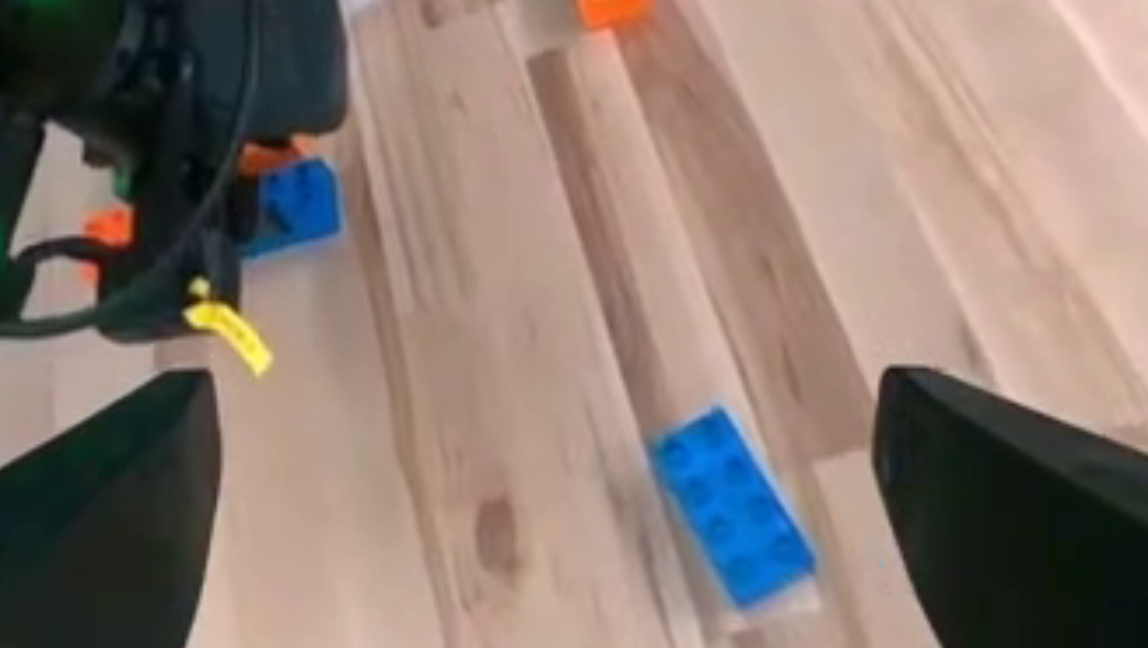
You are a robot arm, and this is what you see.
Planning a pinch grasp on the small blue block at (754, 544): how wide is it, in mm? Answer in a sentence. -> To fit around the small blue block at (754, 544), the fingers should spread 32 mm.
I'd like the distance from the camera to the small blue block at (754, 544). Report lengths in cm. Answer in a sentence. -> Relative to the camera, the small blue block at (754, 544) sits at a depth of 39.9 cm.
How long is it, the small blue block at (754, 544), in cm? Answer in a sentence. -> Taking its longest dimension, the small blue block at (754, 544) measures about 6.4 cm.
